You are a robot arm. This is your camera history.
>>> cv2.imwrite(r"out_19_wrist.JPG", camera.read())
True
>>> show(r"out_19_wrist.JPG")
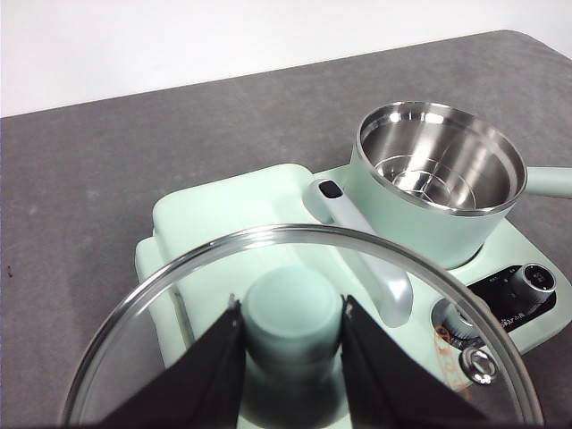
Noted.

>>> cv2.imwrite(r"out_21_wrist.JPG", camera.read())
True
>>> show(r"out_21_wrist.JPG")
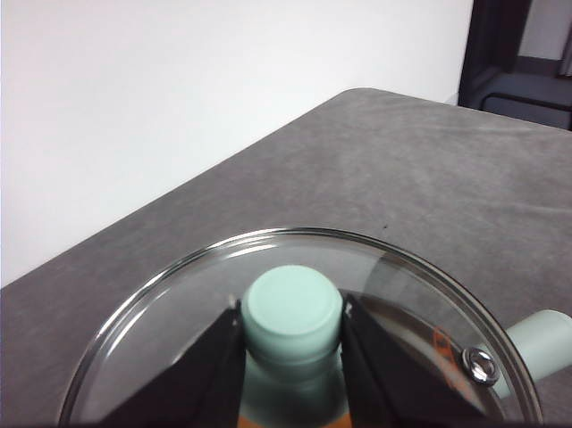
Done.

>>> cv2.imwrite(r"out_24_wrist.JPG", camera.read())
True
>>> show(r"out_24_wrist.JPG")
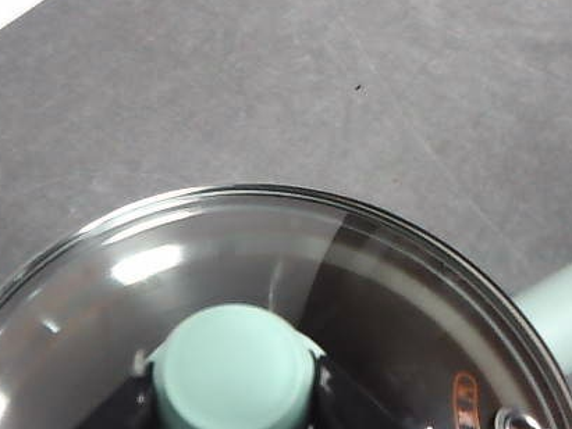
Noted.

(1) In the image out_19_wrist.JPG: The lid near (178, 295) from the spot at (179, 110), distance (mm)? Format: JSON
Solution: {"value_mm": 381}
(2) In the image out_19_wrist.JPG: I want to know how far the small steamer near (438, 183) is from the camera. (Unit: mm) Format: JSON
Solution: {"value_mm": 442}
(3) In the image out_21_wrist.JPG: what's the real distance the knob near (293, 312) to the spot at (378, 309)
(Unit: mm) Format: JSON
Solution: {"value_mm": 76}
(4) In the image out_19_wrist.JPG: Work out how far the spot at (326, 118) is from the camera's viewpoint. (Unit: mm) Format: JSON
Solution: {"value_mm": 636}
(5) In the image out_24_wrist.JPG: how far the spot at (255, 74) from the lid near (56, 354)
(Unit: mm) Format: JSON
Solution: {"value_mm": 326}
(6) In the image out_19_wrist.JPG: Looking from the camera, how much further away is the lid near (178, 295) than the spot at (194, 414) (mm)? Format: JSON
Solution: {"value_mm": 259}
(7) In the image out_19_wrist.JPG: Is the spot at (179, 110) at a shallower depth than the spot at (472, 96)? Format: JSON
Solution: {"value": true}
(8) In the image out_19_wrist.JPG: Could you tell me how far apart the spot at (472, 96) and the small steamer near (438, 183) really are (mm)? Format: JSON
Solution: {"value_mm": 367}
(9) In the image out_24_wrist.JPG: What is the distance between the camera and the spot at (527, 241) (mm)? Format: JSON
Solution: {"value_mm": 366}
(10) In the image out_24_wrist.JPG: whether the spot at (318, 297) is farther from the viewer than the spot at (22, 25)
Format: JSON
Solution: {"value": false}
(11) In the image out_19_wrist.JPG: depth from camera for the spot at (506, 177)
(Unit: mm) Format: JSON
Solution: {"value_mm": 396}
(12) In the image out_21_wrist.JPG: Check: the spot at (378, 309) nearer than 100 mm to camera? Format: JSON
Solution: {"value": false}
